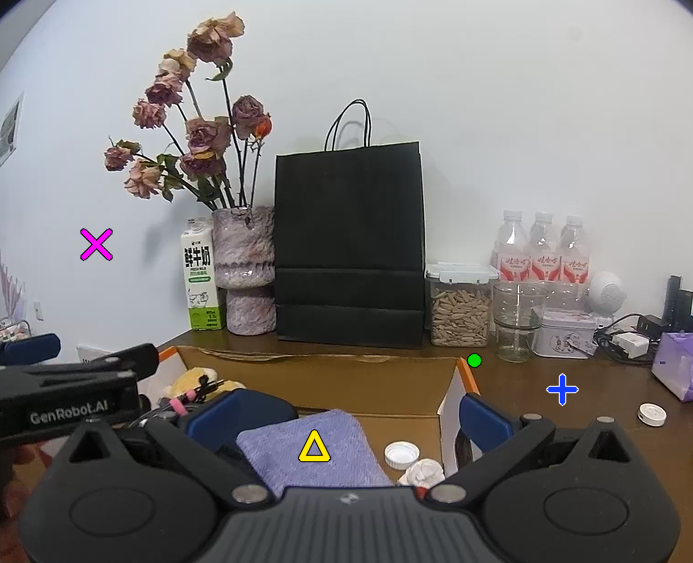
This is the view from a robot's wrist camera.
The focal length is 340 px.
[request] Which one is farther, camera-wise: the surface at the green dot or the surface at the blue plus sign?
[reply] The surface at the green dot.
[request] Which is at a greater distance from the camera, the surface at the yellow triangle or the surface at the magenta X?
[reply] The surface at the magenta X.
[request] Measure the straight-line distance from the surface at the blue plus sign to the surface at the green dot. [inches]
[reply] 5.8 in.
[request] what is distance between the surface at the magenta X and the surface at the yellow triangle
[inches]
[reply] 41.6 in.
